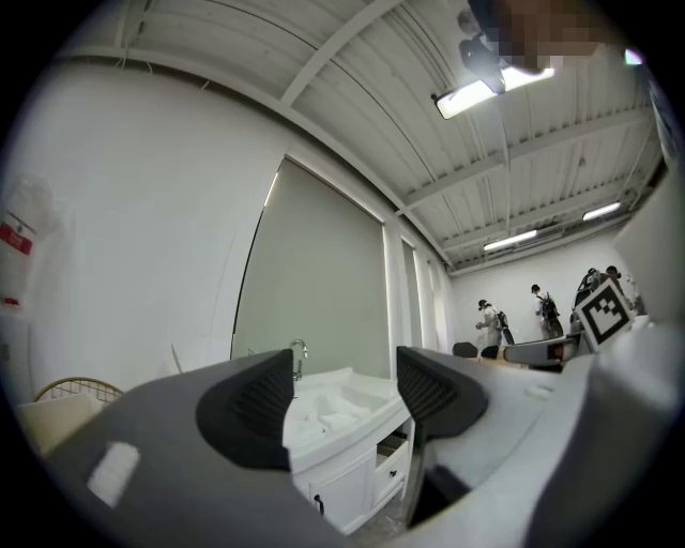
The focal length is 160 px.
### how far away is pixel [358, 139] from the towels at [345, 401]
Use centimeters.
207.2

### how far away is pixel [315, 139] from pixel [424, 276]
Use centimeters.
249.8

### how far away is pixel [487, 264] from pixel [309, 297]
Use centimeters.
436.2

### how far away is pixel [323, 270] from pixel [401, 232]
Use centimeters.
164.2

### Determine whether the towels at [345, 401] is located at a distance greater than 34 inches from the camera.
no

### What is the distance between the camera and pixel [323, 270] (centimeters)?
126.0

